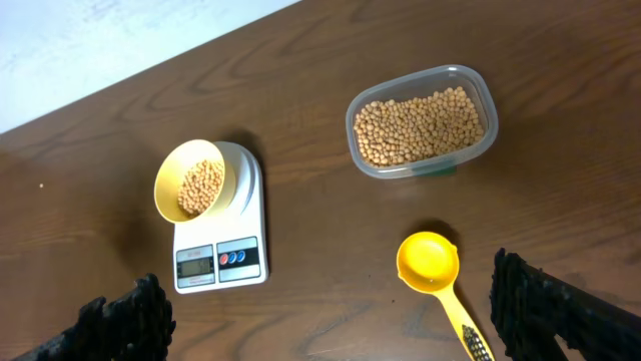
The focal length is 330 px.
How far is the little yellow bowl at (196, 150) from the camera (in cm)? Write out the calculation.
Physical span ≈ 10.8 cm
Edge pixels: (183, 145), (202, 217)
Span in the image = √((202 - 183)² + (217 - 145)²) = 74 px
Depth = focal length · physical span / span in the image = 330 · 10.8 / 74 = 48.2 cm
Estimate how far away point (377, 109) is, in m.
0.400
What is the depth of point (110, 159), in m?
0.649
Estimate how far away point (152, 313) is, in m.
0.087
